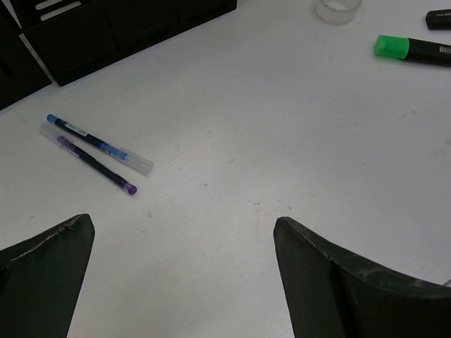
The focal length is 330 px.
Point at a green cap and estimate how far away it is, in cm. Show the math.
Location: (393, 47)
Edge pixels: (390, 57), (393, 37)
Apparent size = sqrt((393 - 390)^2 + (57 - 37)^2) = 20 px
Physical size ≈ 2.2 cm
Depth = focal length * physical size / apparent size = 330 * 2.2 / 20 = 36.3 cm
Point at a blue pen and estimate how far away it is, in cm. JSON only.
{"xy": [127, 157], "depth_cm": 36.5}
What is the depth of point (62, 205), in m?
0.356
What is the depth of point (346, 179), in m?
0.349
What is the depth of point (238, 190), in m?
0.351
